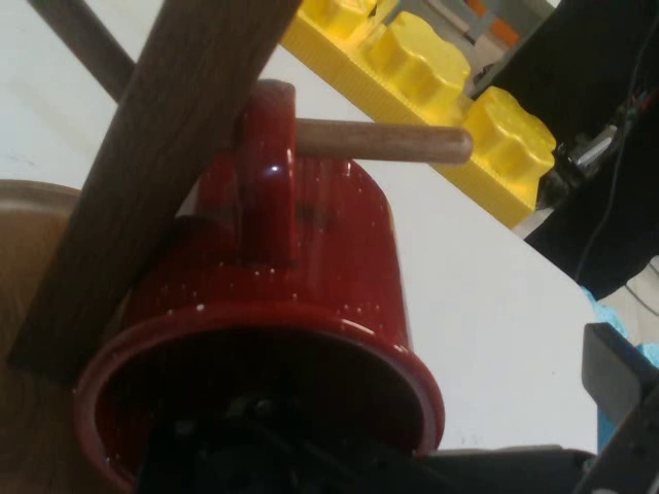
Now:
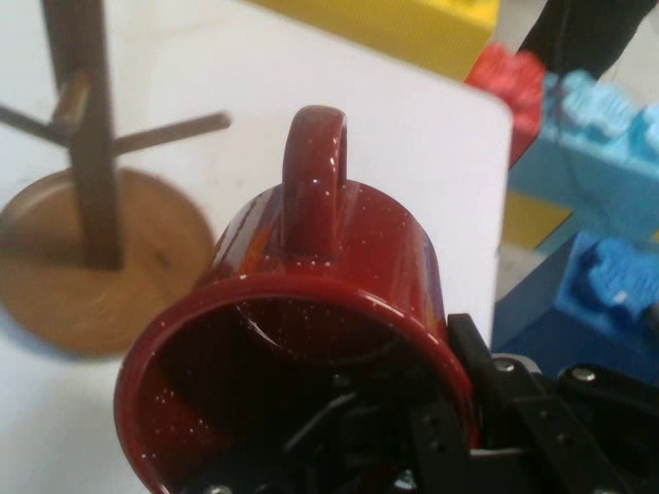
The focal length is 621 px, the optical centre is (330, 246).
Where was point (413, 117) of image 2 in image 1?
[494, 281]
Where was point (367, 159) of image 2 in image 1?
[442, 315]
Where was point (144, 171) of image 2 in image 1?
hidden
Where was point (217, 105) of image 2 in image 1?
hidden
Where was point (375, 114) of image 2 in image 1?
[452, 262]
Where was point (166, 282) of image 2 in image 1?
hidden
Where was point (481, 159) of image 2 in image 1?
[569, 360]
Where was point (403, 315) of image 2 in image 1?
moved
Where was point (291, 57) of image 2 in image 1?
hidden
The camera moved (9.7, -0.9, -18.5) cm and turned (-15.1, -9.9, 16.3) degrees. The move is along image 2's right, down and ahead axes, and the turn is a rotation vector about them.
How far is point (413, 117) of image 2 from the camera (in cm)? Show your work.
Match in image 1: (494, 281)
Lens distortion: small
With the camera's turn undone = (494, 281) rotated by (15.1, 9.9, -16.3) degrees = (601, 45)
Disparity in x = 601 - 413 = 188 px
Pixels from centre = 601 - 330 = 271 px
Depth = (focal length * move right - pixels from centre * move ahead) / disparity = (621 * 9.7 - 271 * (-18.5)) / 188 = (6023.7 - (-5013.5)) / 188 = 11037.2 / 188 = 58.7 cm
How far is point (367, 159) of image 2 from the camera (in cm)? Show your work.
Match in image 1: (442, 315)
Lens distortion: small
With the camera's turn undone = (442, 315) rotated by (15.1, 9.9, -16.3) degrees = (551, 99)
Disparity in x = 551 - 367 = 184 px
Pixels from centre = 551 - 330 = 221 px
Depth = (focal length * move right - pixels from centre * move ahead) / disparity = (621 * 9.7 - 221 * (-18.5)) / 184 = (6023.7 - (-4088.5)) / 184 = 10112.2 / 184 = 55.0 cm
